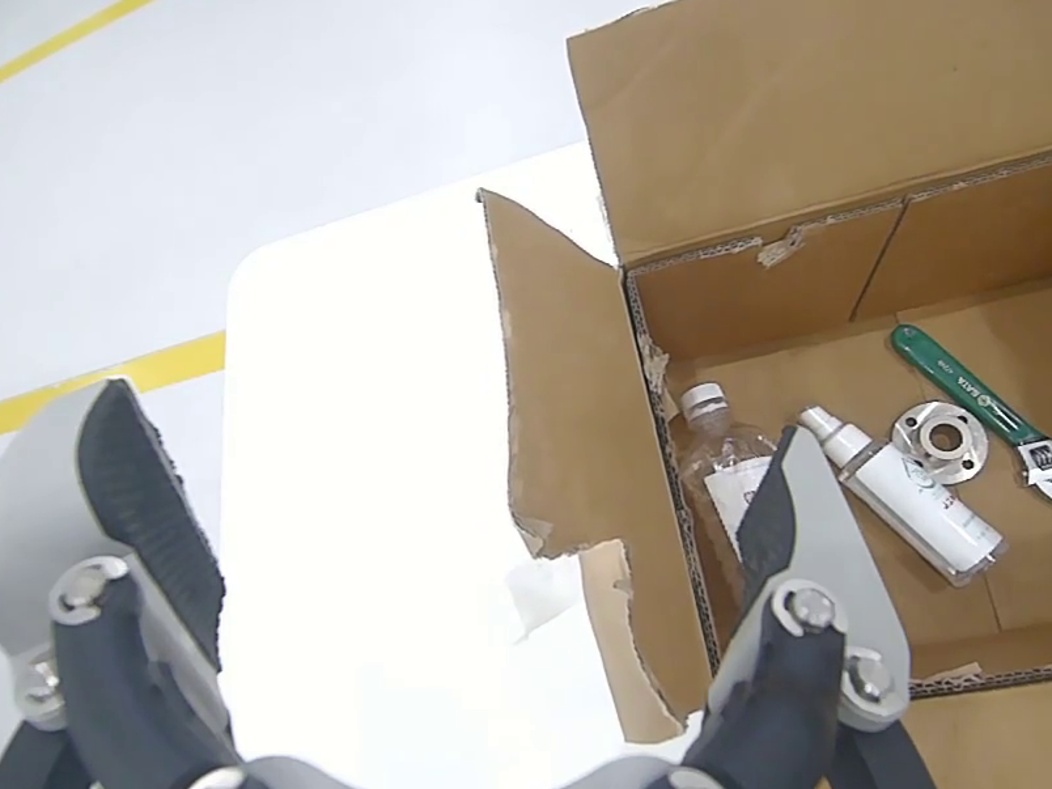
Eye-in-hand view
Q1. Please compare the round metal flange @ (938, 436) and the cardboard box and say which is nearer to the camera.
A1. The cardboard box.

Q2. Could you tell me the width of the round metal flange @ (938, 436)? (Unit: centimetres) Roughly is fine. Write numbers in words.
A2. Six centimetres.

Q3. In the actual world, the cardboard box @ (955, 123) is how far from the round metal flange @ (938, 436)? (Unit: centimetres) Roughly is fine. Write numbers in words.
A3. Twenty-one centimetres.

